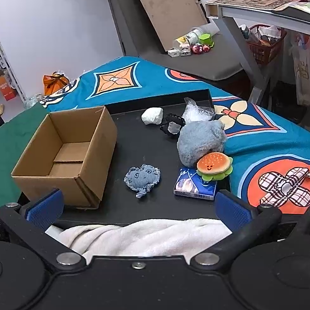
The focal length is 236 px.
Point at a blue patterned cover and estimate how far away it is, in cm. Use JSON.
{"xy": [274, 147], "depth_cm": 40.8}
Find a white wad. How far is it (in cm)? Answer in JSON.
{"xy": [152, 115], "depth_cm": 54.2}
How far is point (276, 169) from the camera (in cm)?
37.7
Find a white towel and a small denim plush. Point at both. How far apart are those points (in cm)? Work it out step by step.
White towel: pixel (148, 237), depth ≈ 31.1 cm
Small denim plush: pixel (142, 178), depth ≈ 42.6 cm
Difference across the image ≈ 6.4 cm
Depth difference = 42.6 - 31.1 = 11.5 cm
Straight-line distance = √(difference across the image² + depth difference²) = √(6.4² + 11.5²) = 13.2 cm
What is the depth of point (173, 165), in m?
0.454
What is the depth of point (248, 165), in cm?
40.7
